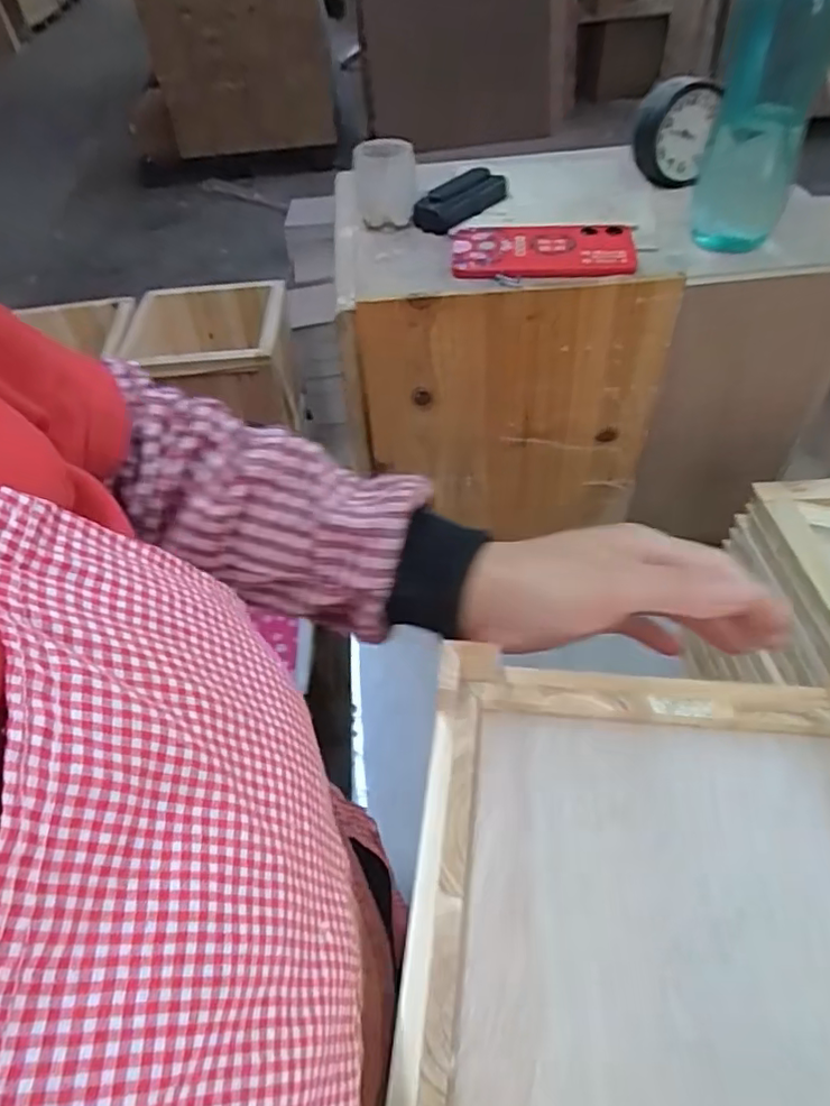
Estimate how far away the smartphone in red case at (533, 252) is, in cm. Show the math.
Edges: (451, 253), (636, 251)
Actual size ≈ 16.8 cm
Size in the image = √((636 − 451)² + (253 − 251)²) = 185 px
Focal length ≈ 660 px
Distance from the camera = focal length × actual size / size in the image = 660 × 16.8 / 185 = 59.9 cm
